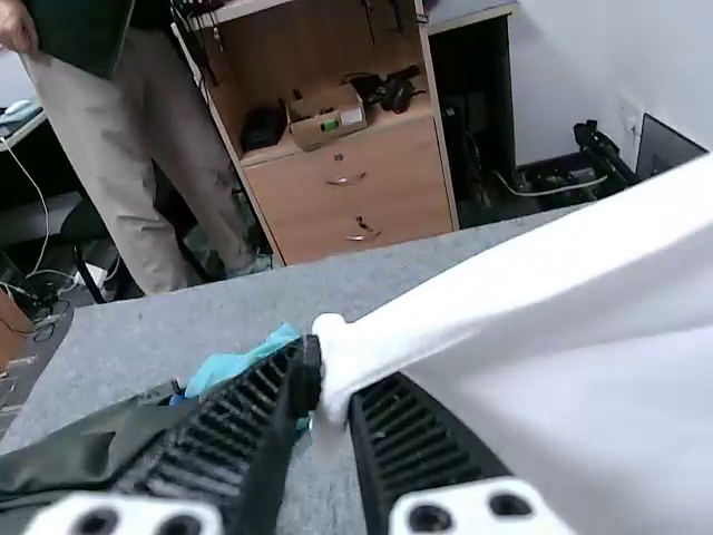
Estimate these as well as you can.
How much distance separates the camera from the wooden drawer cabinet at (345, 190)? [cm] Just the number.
130.0
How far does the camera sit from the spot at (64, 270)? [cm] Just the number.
184.3
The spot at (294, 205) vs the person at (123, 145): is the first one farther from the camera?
yes
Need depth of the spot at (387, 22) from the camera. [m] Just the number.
1.241
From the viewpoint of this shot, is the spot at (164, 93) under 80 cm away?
no
